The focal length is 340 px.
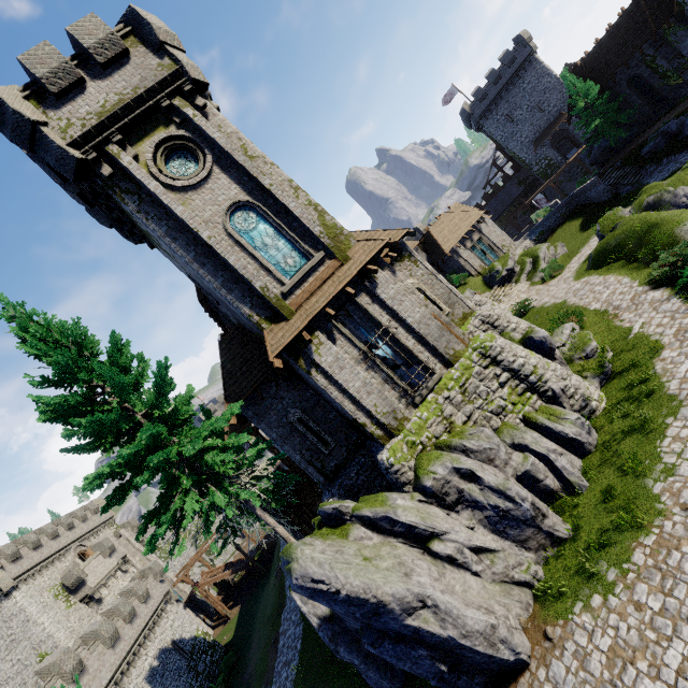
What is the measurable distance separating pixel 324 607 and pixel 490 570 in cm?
983

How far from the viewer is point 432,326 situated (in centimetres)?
1462

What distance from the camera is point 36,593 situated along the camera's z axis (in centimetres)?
3400

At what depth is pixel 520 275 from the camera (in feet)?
98.9

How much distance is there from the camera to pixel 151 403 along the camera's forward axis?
11.8m

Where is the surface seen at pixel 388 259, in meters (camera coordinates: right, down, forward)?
(2.10, -3.97, 16.17)

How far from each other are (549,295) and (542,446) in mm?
16176

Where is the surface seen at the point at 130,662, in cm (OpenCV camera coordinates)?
(-1649, 2463, 2658)

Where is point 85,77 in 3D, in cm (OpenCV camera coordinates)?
(-1037, -1067, 1380)

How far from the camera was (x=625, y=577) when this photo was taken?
346 inches

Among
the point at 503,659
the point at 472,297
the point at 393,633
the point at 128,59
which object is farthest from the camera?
the point at 472,297

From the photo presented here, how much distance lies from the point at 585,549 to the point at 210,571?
49420 mm

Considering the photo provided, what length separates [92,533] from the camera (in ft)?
150

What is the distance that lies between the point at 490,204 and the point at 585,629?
61074 mm

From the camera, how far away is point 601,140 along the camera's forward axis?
34094mm

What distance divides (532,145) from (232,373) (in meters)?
58.2

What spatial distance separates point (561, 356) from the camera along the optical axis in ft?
48.6

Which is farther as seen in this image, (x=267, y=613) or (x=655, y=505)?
(x=267, y=613)

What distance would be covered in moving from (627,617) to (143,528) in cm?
1377

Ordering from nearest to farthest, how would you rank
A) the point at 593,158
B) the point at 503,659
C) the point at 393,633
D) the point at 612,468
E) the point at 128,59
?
the point at 503,659 < the point at 393,633 < the point at 612,468 < the point at 128,59 < the point at 593,158

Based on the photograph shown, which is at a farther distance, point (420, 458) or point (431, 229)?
point (431, 229)

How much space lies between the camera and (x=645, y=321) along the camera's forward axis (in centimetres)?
1495
